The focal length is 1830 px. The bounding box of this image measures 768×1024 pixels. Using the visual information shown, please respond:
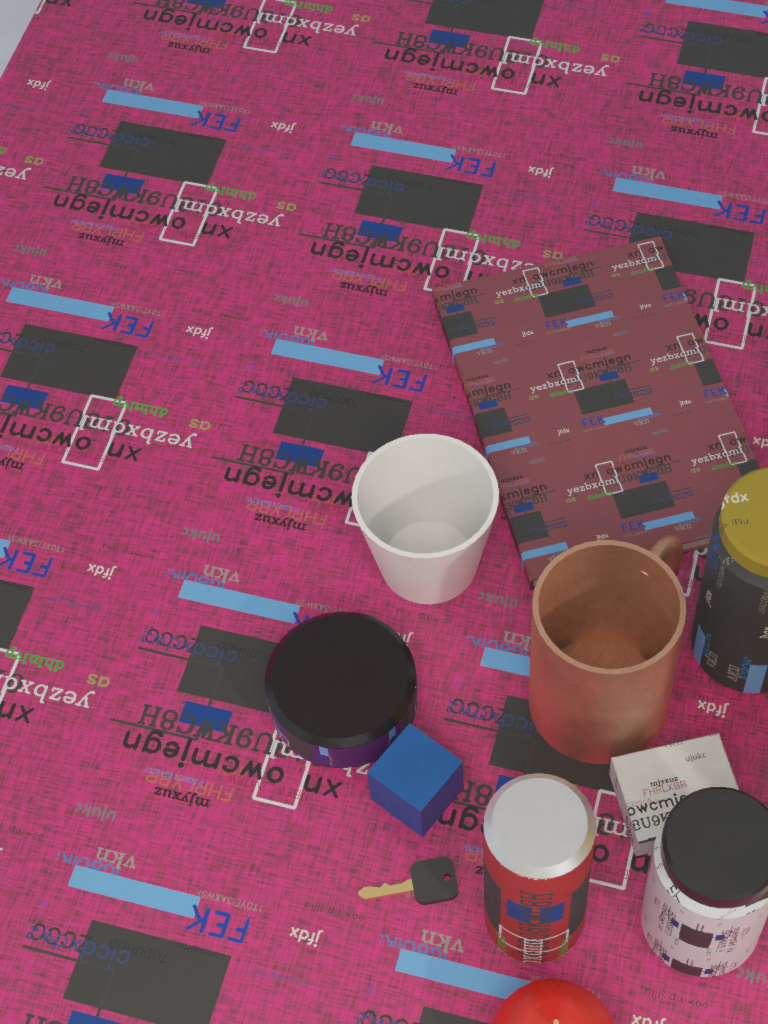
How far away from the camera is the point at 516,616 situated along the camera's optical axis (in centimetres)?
107.1

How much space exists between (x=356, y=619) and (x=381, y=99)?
0.438m

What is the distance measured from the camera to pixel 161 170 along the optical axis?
1269 mm

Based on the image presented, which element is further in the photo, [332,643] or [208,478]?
[208,478]

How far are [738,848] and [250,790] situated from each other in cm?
28.7

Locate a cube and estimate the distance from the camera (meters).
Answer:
[416, 780], 0.980 meters

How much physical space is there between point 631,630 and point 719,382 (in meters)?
0.192

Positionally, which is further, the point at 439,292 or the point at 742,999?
the point at 439,292

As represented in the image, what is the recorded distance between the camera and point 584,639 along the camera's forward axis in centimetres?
105.5

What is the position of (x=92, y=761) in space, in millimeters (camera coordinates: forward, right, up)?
(1036, -165, -141)

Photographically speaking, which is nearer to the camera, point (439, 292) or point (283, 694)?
point (283, 694)

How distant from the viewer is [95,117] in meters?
1.298

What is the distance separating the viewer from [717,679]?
1033 millimetres

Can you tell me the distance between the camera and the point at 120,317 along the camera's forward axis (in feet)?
3.946

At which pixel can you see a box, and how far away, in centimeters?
(665, 783), 98.7 centimeters

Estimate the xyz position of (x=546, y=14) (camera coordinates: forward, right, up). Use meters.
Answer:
(1.330, 0.118, 0.362)

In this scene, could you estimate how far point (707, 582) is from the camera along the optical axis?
3.208 ft

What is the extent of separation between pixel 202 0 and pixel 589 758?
66.7cm

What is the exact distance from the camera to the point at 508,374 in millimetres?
1148
